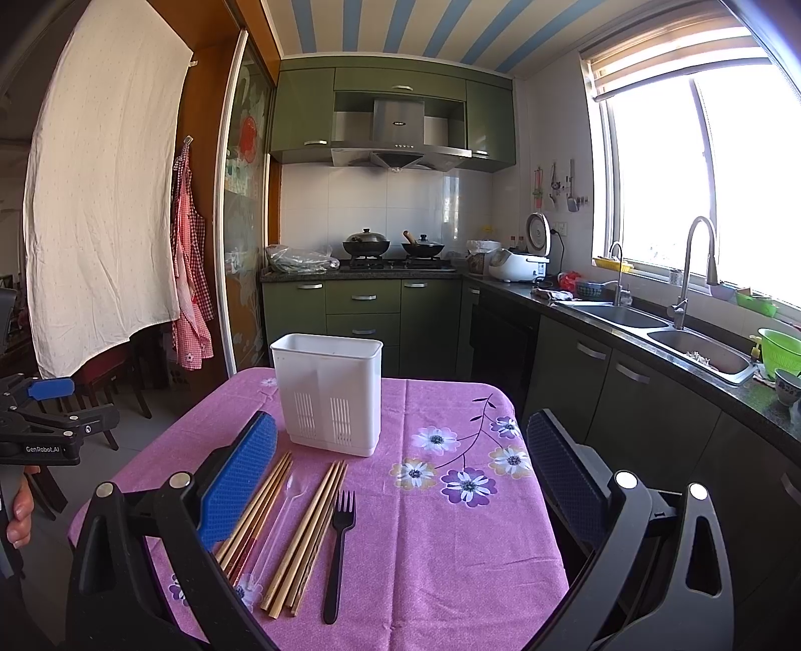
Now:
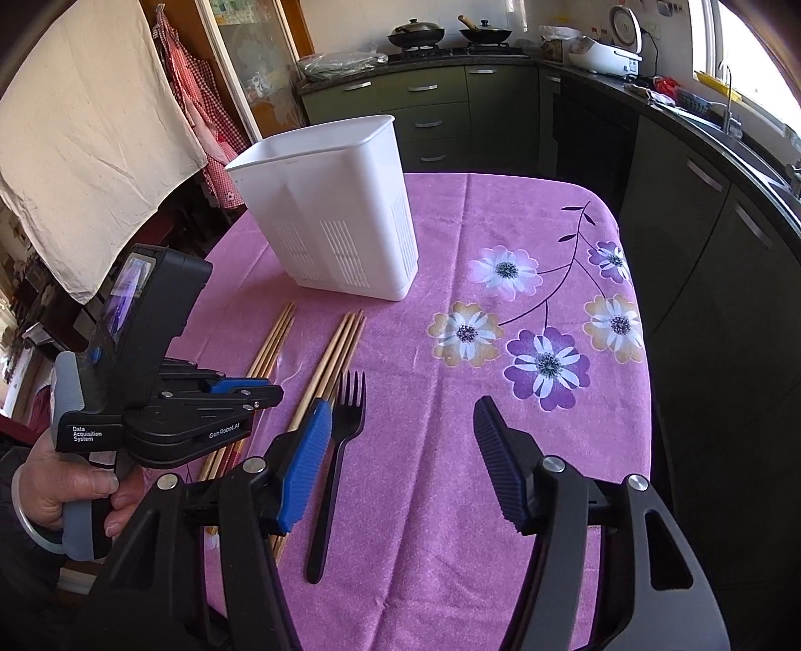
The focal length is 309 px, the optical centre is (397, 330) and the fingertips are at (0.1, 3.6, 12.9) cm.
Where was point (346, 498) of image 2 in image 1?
[349, 564]
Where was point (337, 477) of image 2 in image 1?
[342, 552]
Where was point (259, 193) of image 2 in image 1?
[292, 371]
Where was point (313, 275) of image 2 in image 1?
[309, 434]
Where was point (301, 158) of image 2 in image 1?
[333, 359]
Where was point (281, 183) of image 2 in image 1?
[312, 369]
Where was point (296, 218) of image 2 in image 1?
[313, 393]
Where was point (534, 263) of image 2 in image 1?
[454, 434]
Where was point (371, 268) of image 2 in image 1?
[356, 433]
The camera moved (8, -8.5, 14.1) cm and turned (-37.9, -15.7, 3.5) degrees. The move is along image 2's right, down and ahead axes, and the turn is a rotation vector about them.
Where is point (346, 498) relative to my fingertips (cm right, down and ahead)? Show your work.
In image 1: (349, 564)
Lens distortion: too large to triangulate
Estimated depth ~ 19.6 cm
Right of the camera ~ -3.7 cm
Down from the camera ~ 12.0 cm
Offset = (right, down, depth) - fingertips = (-3.7, 12.0, 19.6) - (0.1, 3.6, 12.9) = (-3.8, 8.4, 6.7) cm
Would closing now pinch that exact spot? no
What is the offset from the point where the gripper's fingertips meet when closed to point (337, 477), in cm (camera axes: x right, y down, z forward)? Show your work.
In image 1: (342, 552)
Lens distortion: too large to triangulate
Estimated depth ~ 20.2 cm
Right of the camera ~ -4.3 cm
Down from the camera ~ 10.6 cm
Offset = (right, down, depth) - fingertips = (-4.3, 10.6, 20.2) - (0.1, 3.6, 12.9) = (-4.4, 7.0, 7.3) cm
Would closing now pinch that exact spot? no
